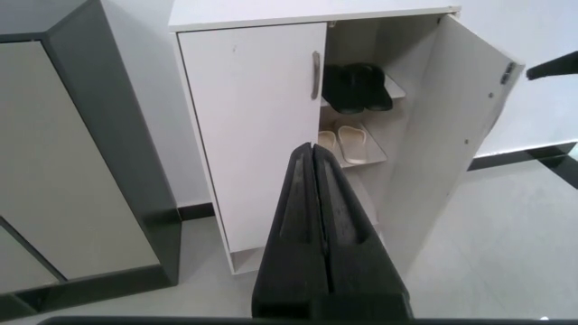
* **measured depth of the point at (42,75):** 436 mm
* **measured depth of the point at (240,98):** 534 mm
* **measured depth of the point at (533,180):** 1206 mm
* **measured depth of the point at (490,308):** 879 mm
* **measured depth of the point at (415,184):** 713 mm
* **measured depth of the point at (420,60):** 620 mm
